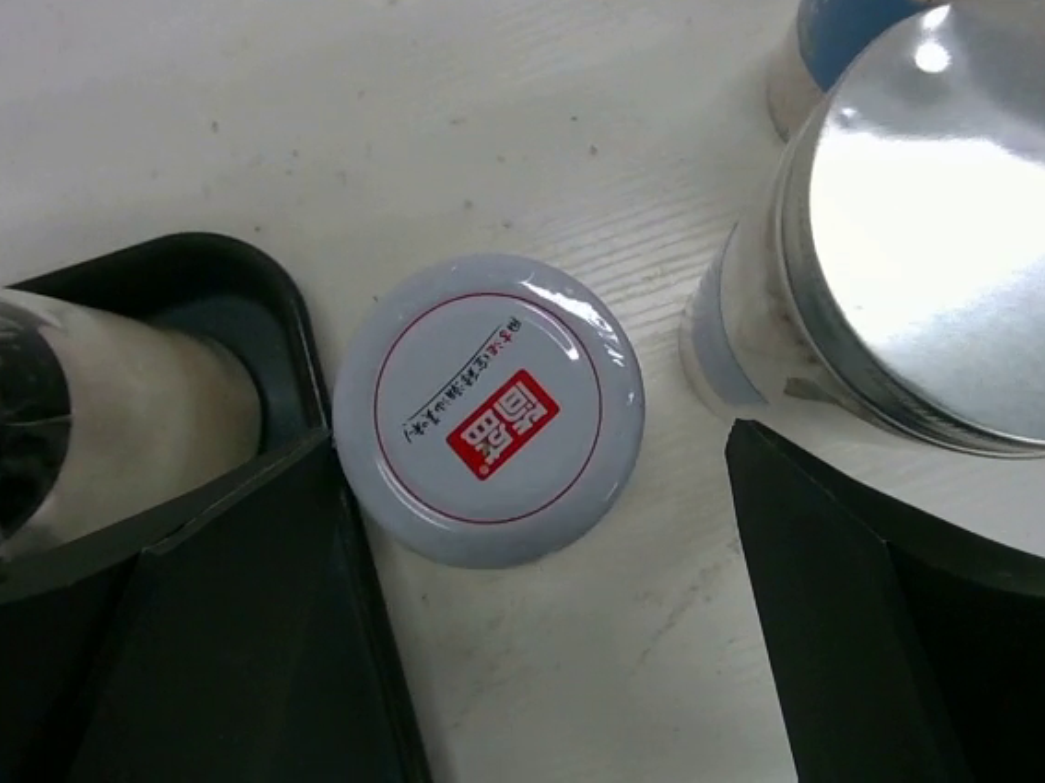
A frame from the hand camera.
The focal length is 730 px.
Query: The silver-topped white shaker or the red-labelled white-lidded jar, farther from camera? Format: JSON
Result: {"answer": "red-labelled white-lidded jar"}
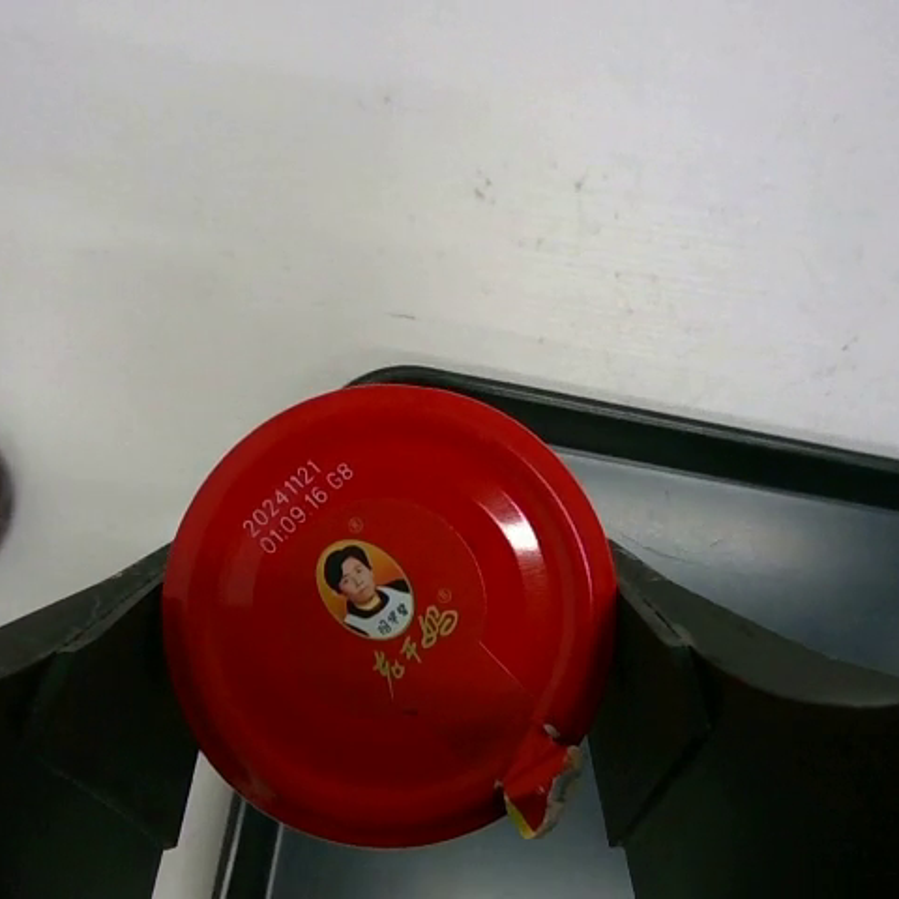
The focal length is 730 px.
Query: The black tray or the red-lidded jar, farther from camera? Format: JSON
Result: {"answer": "black tray"}
